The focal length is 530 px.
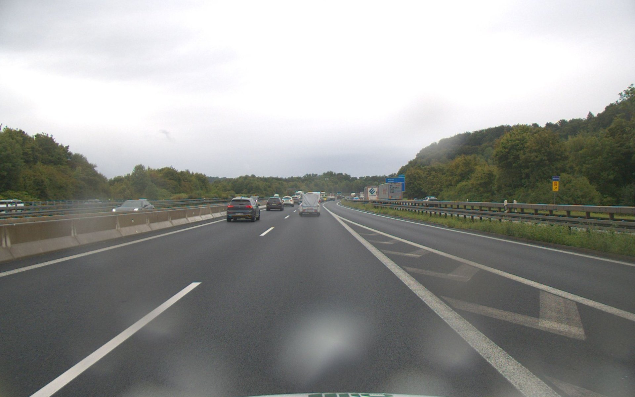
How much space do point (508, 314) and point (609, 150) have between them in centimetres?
6766

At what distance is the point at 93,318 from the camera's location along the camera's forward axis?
6729 millimetres

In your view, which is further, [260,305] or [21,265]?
[21,265]

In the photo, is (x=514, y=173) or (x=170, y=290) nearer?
(x=170, y=290)

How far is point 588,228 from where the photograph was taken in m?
16.6

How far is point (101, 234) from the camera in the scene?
1764cm

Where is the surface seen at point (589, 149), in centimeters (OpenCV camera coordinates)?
(3400, -560, 6817)

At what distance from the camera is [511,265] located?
1253cm

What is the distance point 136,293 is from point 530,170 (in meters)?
59.0

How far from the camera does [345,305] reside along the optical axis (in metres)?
7.66

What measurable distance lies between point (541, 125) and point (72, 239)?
203 ft

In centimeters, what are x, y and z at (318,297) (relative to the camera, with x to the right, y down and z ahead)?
(-7, 151, 825)

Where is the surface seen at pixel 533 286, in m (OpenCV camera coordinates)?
(3.76, 1.54, 9.50)

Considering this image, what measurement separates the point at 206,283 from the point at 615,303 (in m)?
6.64

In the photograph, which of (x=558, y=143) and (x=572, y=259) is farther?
(x=558, y=143)

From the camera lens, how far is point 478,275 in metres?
10.8

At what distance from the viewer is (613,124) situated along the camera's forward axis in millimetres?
73978

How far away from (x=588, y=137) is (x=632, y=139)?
5.08 metres

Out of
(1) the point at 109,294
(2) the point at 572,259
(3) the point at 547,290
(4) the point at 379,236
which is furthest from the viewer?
(4) the point at 379,236

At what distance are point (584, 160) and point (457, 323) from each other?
71392mm

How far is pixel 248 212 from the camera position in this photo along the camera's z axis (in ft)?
105

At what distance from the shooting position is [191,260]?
1285 cm

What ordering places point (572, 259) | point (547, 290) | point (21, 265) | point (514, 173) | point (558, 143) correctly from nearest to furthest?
point (547, 290) < point (21, 265) < point (572, 259) < point (558, 143) < point (514, 173)
